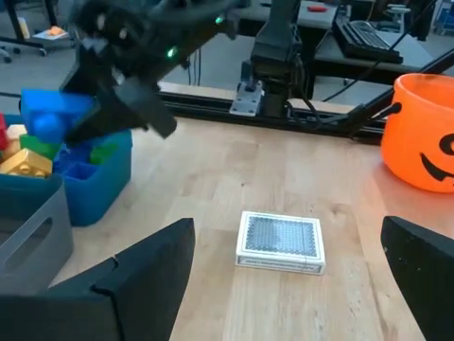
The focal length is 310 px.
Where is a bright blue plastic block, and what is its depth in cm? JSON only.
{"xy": [52, 109], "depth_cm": 30.2}
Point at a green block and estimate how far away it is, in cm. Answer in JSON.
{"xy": [45, 150], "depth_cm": 34.3}
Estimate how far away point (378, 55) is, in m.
0.818
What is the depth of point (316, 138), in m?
0.569
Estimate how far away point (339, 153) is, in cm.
52.8
